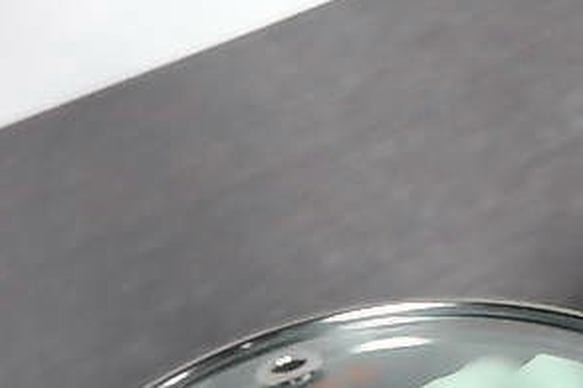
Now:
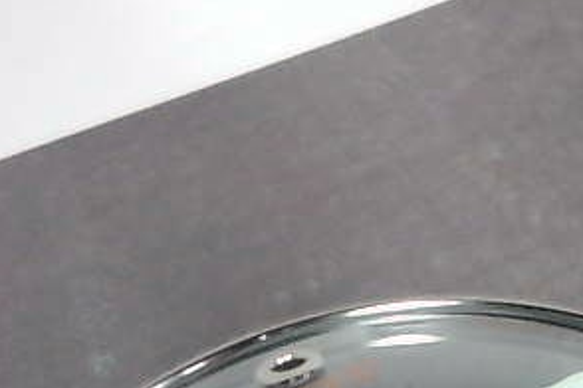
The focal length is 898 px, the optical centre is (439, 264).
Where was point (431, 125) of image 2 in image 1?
[321, 125]
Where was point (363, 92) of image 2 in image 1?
[251, 93]
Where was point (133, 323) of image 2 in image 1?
[12, 343]
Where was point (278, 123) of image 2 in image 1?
[163, 129]
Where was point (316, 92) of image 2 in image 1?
[202, 95]
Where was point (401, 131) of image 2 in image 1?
[290, 132]
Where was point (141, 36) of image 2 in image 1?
[12, 44]
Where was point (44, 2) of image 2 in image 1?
out of view
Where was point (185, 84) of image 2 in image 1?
[64, 92]
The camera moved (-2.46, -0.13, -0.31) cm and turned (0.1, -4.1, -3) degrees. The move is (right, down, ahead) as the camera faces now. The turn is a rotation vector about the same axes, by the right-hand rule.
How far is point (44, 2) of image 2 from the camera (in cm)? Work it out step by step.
Same point in image 1: out of view, so can't triangulate
Depth ≈ 54.3 cm
